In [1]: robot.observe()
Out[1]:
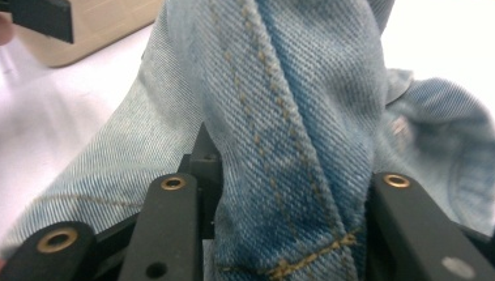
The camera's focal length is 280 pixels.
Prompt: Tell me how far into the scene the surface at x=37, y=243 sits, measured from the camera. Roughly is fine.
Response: It's about 2 inches away.

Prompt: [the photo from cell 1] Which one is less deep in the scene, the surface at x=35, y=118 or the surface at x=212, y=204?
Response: Pretty sure it's the surface at x=212, y=204.

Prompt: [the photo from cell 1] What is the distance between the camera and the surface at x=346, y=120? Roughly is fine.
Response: 3 inches from the camera.

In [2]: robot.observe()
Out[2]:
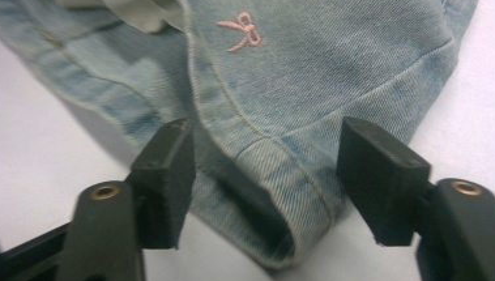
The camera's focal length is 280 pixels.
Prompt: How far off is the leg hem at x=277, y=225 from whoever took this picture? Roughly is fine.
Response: I'd say 4 inches.

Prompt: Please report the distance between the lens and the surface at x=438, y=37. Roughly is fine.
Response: Maybe 5 inches.

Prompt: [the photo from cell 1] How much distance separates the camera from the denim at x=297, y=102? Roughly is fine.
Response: Looks like 3 inches.

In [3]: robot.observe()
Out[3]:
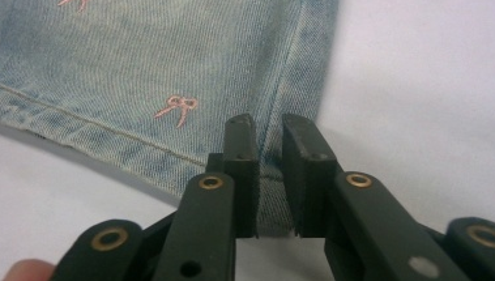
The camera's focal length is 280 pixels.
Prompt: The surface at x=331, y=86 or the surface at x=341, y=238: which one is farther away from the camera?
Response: The farther one is the surface at x=331, y=86.

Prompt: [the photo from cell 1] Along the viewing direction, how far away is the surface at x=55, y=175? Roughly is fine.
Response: It's roughly 8 inches from the lens.

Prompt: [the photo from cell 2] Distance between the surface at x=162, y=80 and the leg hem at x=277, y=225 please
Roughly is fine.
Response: I'd say 3 inches.

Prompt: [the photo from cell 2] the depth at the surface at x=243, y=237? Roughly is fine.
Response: About 4 inches from the camera.

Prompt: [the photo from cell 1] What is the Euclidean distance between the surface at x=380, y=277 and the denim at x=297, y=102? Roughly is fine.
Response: Roughly 2 inches.

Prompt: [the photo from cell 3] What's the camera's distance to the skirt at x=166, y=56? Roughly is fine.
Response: Its depth is about 5 inches.

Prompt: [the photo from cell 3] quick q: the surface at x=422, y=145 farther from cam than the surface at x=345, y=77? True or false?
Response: false

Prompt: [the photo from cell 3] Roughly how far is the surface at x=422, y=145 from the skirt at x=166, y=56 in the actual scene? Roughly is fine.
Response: Around 5 inches.

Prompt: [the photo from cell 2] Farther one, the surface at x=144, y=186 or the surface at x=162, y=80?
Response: The surface at x=162, y=80 sits farther back.

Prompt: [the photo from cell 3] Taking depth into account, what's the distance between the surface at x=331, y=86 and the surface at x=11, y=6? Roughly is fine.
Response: Straight line: 7 inches.

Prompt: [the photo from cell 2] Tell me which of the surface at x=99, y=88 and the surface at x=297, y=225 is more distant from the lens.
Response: The farther one is the surface at x=99, y=88.

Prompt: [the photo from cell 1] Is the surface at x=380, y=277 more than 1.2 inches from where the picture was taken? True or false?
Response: true

